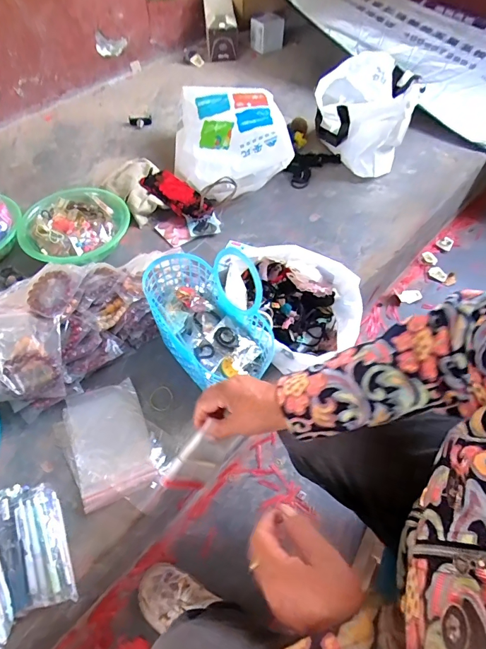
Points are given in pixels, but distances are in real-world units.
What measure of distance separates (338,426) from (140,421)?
0.40 meters

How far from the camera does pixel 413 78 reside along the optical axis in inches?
39.51

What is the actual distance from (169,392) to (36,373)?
23.1 cm

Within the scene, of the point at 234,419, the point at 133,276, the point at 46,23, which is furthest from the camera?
the point at 46,23

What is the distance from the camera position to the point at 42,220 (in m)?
0.89

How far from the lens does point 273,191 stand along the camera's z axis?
1090mm

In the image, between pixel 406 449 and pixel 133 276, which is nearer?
pixel 406 449

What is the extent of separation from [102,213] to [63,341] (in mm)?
377

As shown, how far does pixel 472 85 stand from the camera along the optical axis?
1285 mm

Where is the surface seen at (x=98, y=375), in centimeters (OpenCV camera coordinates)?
(-28.1, 9.8, 76.5)

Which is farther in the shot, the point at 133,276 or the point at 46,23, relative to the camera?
the point at 46,23

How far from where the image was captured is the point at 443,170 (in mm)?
1130

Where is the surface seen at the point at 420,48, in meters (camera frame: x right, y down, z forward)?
(0.620, -0.963, 1.373)

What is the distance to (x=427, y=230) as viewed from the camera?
1.06 metres

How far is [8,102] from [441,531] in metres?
1.56

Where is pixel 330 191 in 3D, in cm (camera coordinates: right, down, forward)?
(24.1, -36.5, 107.8)

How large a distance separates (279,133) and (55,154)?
677 millimetres

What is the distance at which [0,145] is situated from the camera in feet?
3.90

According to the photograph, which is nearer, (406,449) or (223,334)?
(406,449)

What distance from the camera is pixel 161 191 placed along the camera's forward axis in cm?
100.3

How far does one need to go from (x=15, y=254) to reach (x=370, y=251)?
842 mm

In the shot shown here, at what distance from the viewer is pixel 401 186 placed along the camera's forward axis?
3.549 feet

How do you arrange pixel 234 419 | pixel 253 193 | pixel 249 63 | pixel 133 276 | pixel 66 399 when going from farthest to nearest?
pixel 249 63 → pixel 253 193 → pixel 133 276 → pixel 66 399 → pixel 234 419
